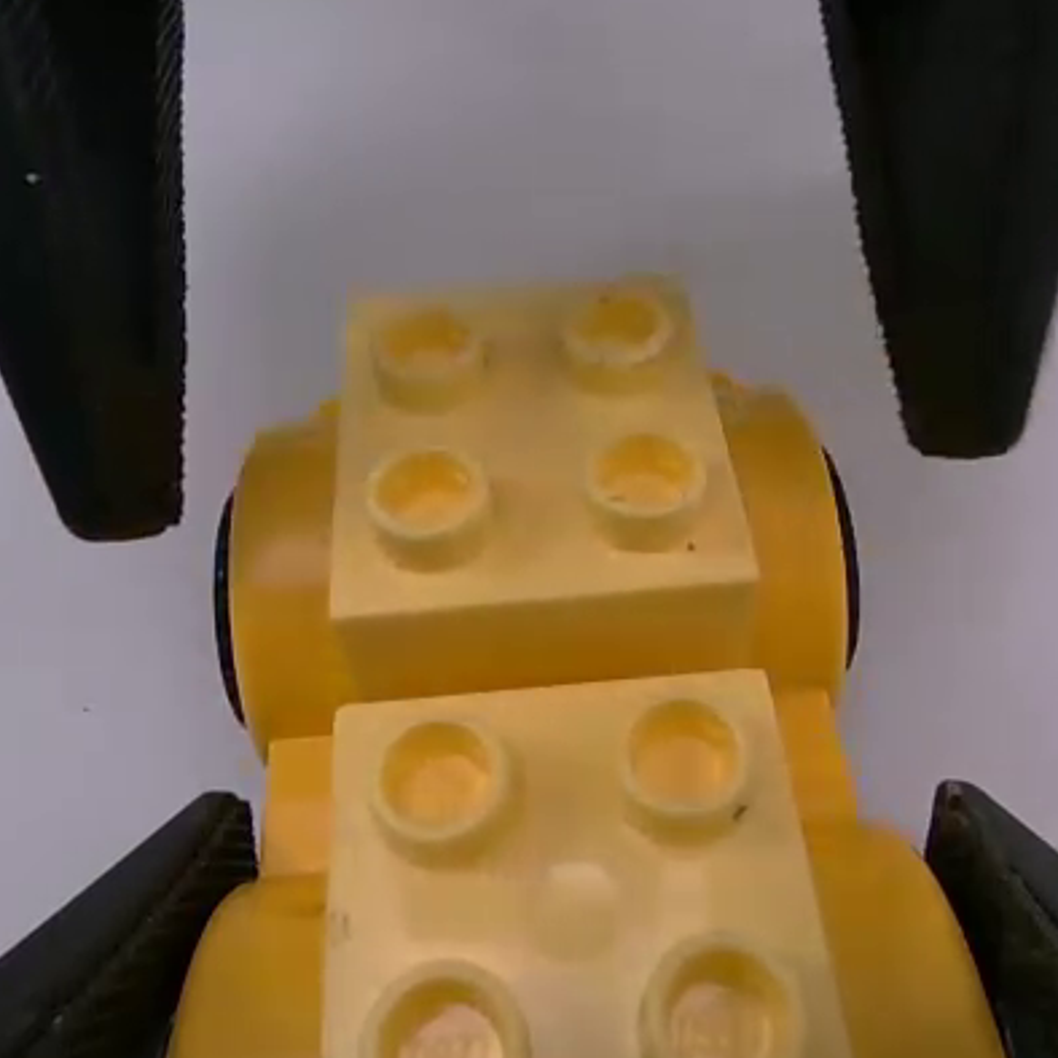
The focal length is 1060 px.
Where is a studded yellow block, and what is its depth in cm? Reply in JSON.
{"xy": [538, 508], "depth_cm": 8.2}
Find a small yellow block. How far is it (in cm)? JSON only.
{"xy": [573, 911], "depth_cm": 6.8}
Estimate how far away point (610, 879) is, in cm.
6.9
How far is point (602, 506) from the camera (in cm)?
7.9
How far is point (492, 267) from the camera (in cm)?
16.3
